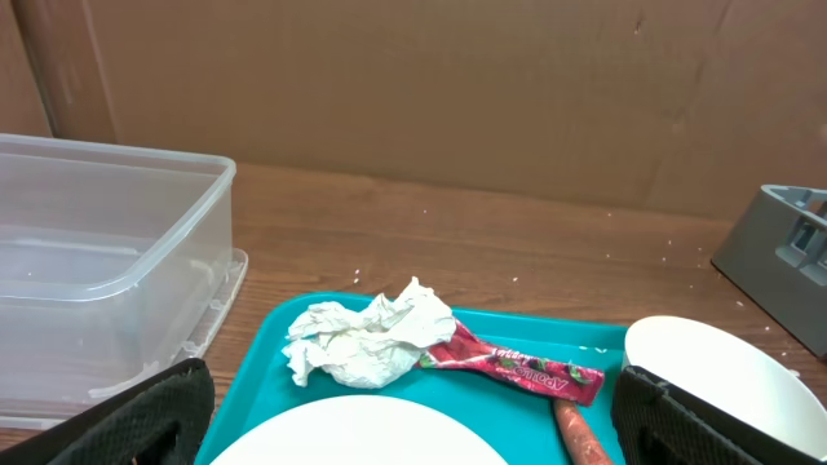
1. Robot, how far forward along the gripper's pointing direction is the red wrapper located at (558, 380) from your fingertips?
Around 141 mm.
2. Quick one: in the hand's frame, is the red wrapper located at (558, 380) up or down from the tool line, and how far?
142 mm down.
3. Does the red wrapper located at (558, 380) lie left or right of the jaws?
Right.
